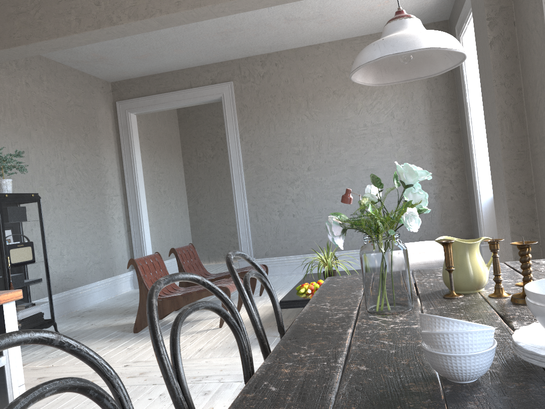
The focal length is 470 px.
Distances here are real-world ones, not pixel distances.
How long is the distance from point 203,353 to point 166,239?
214 inches

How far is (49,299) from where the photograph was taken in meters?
4.84

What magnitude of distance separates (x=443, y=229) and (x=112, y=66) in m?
5.22

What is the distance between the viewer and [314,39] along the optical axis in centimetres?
659

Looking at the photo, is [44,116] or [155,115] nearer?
[44,116]

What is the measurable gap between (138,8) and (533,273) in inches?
149

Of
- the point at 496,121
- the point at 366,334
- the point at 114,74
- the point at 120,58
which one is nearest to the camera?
the point at 366,334

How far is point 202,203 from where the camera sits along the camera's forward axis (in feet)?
31.9

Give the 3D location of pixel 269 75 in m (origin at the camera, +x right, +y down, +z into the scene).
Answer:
(-0.35, -1.90, 6.96)

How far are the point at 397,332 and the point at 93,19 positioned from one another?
4120mm

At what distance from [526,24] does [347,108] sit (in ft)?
11.9

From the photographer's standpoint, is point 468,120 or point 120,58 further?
point 120,58

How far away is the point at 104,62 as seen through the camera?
6.53m

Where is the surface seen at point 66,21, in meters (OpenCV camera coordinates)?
(-2.02, -1.63, 4.21)

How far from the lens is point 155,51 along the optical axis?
6368mm

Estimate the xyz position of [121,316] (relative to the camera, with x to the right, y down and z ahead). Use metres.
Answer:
(-1.97, 1.28, 5.42)

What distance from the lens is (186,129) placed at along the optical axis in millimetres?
9758

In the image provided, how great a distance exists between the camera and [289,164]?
22.8 ft

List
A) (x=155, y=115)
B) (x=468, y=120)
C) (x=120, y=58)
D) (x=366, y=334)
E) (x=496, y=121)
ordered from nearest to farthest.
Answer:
(x=366, y=334)
(x=496, y=121)
(x=468, y=120)
(x=120, y=58)
(x=155, y=115)

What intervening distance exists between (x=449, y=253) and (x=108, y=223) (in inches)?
255

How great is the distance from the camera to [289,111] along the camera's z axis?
6918 mm

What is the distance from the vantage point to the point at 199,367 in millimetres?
3268

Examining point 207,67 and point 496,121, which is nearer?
point 496,121
